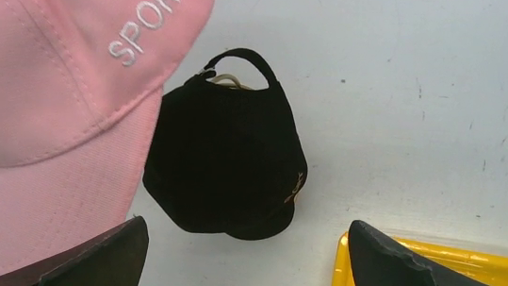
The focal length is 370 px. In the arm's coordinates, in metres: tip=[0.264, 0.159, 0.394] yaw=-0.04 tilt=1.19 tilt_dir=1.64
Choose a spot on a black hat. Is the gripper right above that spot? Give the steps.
Black hat: at (227, 170)
Spot straight below the gripper: (329, 278)
Gap right in the image ≈ -0.066 m
Gap up in the image ≈ 0.082 m
Image right, in the arm's axes = (cos(yaw), sin(yaw)) = (cos(-0.04), sin(-0.04)) = (0.999, -0.040)
Image up, in the arm's axes = (-sin(yaw), cos(yaw)) = (0.040, 0.999)
Move = gap right × image right + gap up × image up = -0.066 × (0.999, -0.040) + 0.082 × (0.040, 0.999) = (-0.063, 0.085) m
Goal = tip + move = (0.264, 0.159) + (-0.063, 0.085) = (0.201, 0.244) m
Length of the move = √((-0.063)² + 0.085²) = 0.106 m
Lined up (within 0.02 m)? 0.106 ≥ 0.02, so no
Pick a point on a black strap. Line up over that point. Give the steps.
Black strap: at (246, 54)
Spot straight below the gripper: (329, 278)
Gap right in the image ≈ -0.051 m
Gap up in the image ≈ 0.199 m
Image right, in the arm's axes = (cos(yaw), sin(yaw)) = (cos(-0.04), sin(-0.04)) = (0.999, -0.040)
Image up, in the arm's axes = (-sin(yaw), cos(yaw)) = (0.040, 0.999)
Move = gap right × image right + gap up × image up = -0.051 × (0.999, -0.040) + 0.199 × (0.040, 0.999) = (-0.043, 0.201) m
Goal = tip + move = (0.264, 0.159) + (-0.043, 0.201) = (0.221, 0.360) m
Length of the move = √((-0.043)² + 0.201²) = 0.206 m
Lined up already (within 0.02 m)? 0.206 ≥ 0.02, so no
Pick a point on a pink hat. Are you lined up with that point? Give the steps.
Pink hat: at (74, 40)
Spot straight below the gripper: (329, 278)
Gap right in the image ≈ -0.058 m
Gap up in the image ≈ 0.068 m
Image right, in the arm's axes = (cos(yaw), sin(yaw)) = (cos(-0.04), sin(-0.04)) = (0.999, -0.040)
Image up, in the arm's axes = (-sin(yaw), cos(yaw)) = (0.040, 0.999)
Move = gap right × image right + gap up × image up = -0.058 × (0.999, -0.040) + 0.068 × (0.040, 0.999) = (-0.055, 0.070) m
Goal = tip + move = (0.264, 0.159) + (-0.055, 0.070) = (0.209, 0.229) m
Length of the move = √((-0.055)² + 0.070²) = 0.089 m
Lined up (within 0.02 m)? 0.089 ≥ 0.02, so no
